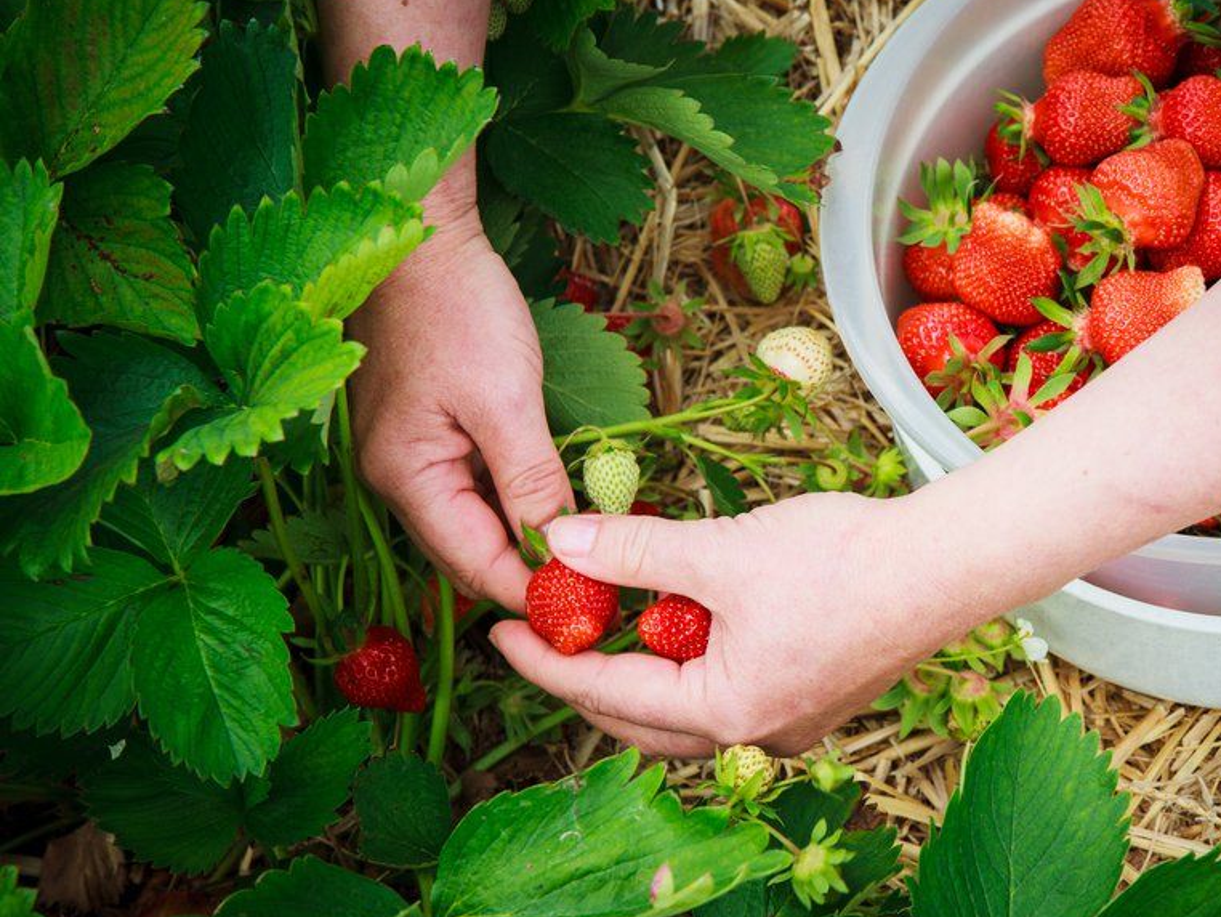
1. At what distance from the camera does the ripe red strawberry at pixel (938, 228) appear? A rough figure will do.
roughly 483 mm
